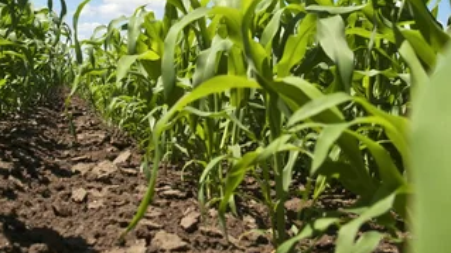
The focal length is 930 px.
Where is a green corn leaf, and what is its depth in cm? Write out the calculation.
Location: (337, 47)
Edges: (327, 17), (349, 89)
Size in pixels = √((349 - 327)² + (89 - 17)²) = 75 px
Real size ≈ 13.0 cm
Depth = focal length · real size / size in pixels = 930 · 13.0 / 75 = 161.2 cm
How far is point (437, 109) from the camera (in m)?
0.849
